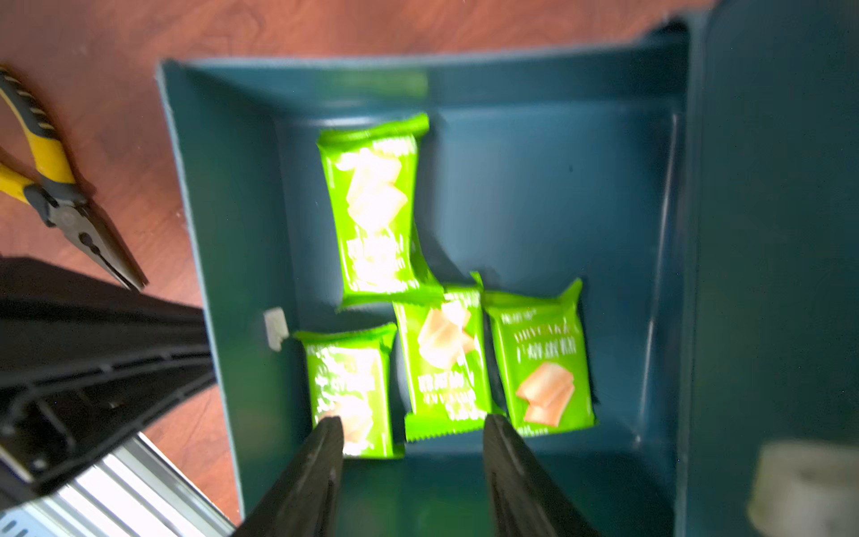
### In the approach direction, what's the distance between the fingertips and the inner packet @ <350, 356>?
0.070 meters.

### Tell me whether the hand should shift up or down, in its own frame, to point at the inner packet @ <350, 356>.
Down.

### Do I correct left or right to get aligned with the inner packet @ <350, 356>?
Left.

